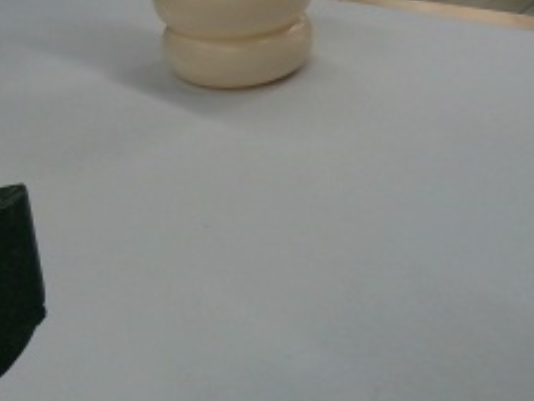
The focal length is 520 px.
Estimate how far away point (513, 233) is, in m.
0.203
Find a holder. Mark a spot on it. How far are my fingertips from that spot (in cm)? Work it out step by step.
Where the fingertips would meet: at (298, 250), depth: about 11.2 cm
Holder: at (238, 5), depth: about 29.5 cm
Forward = object depth - fingertip depth = 29.5 - 11.2 = 18.3 cm
Right of the fingertips: about -1.9 cm
Down from the fingertips: about -12.7 cm
Distance = sqrt(forward^2 + right^2 + down^2) = sqrt(18.3^2 + (-1.9)^2 + (-12.7)^2) = 22.4 cm
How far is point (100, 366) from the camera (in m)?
0.167
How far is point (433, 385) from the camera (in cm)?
15.3
